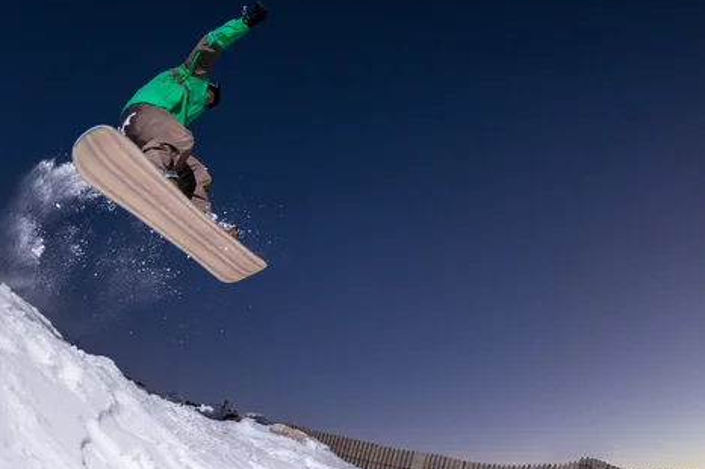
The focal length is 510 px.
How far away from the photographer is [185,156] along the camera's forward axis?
203 inches

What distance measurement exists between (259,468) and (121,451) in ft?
4.49

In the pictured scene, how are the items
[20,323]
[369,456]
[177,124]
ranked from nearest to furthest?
[20,323] → [177,124] → [369,456]

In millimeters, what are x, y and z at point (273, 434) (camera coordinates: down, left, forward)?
(2358, 933, 5954)

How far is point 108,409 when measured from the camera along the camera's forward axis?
3.46 metres

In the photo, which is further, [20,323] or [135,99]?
[135,99]

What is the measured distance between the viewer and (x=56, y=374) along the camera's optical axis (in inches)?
133

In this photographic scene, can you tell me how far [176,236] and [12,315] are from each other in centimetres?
180

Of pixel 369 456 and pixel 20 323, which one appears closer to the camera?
pixel 20 323

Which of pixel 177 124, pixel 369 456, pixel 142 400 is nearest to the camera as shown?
pixel 142 400

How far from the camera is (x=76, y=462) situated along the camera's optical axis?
2.71 meters

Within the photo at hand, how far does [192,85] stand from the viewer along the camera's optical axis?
5.35 metres

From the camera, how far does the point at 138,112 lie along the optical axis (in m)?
5.07

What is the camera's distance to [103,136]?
456cm

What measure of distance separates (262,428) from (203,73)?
4.19m

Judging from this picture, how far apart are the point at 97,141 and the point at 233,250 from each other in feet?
5.39

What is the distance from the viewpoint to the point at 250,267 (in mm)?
5719

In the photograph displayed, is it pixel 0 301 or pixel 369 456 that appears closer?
pixel 0 301

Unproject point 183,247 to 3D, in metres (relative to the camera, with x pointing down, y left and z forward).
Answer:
(0.14, 1.79, 5.45)

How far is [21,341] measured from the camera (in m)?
3.42

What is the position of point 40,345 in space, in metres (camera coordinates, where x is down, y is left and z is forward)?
(0.77, 2.16, 3.54)

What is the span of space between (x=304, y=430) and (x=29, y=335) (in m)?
6.71

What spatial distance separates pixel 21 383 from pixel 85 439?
0.49 m
